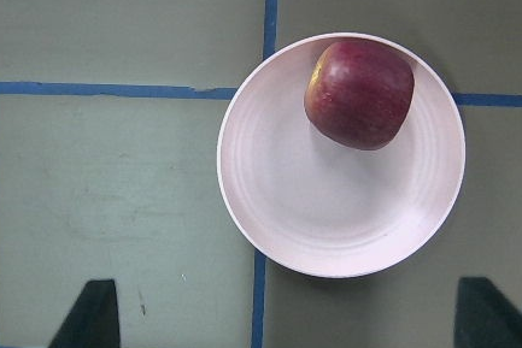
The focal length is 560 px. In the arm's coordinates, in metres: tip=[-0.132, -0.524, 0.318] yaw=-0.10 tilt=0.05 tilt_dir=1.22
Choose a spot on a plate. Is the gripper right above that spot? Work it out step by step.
Plate: at (329, 210)
Spot straight below the gripper: (262, 145)
Gap right in the image ≈ 0.057 m
Gap up in the image ≈ -0.056 m
Image right, in the arm's axes = (cos(yaw), sin(yaw)) = (cos(-0.10), sin(-0.10)) = (0.995, -0.100)
Image up, in the arm's axes = (-sin(yaw), cos(yaw)) = (0.100, 0.995)
Move = gap right × image right + gap up × image up = 0.057 × (0.995, -0.100) + (-0.056) × (0.100, 0.995) = (0.051, -0.061) m
Goal = tip + move = (-0.132, -0.524) + (0.051, -0.061) = (-0.081, -0.585) m
Distance to move = √(0.051² + (-0.061)²) = 0.080 m
Lined up (within 0.02 m)? 0.080 ≥ 0.02, so no
